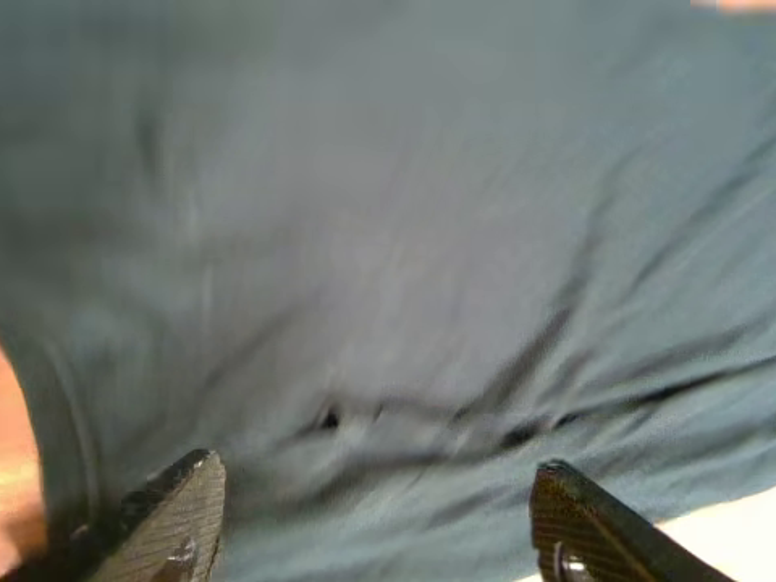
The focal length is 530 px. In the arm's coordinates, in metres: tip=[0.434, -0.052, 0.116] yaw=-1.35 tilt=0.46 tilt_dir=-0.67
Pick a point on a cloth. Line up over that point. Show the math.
Cloth: pixel (400, 248)
Going straight down, the gripper lands at: (269, 328)
Error right in the picture ≈ 0.055 m
Error up in the picture ≈ 0.031 m
Picture right, in the arm's axes = (cos(yaw), sin(yaw)) = (cos(-1.35), sin(-1.35)) = (0.219, -0.976)
Picture up, in the arm's axes = (-sin(yaw), cos(yaw)) = (0.976, 0.219)
Move = error right * picture right + error up * picture up = 0.055 * (0.219, -0.976) + 0.031 * (0.976, 0.219) = (0.042, -0.047) m
Target = tip + move = (0.434, -0.052) + (0.042, -0.047) = (0.476, -0.099) m
Length of the move = sqrt(0.042^2 + (-0.047)^2) = 0.063 m
Already lined up (within 0.02 m)? 0.063 >= 0.02, so no
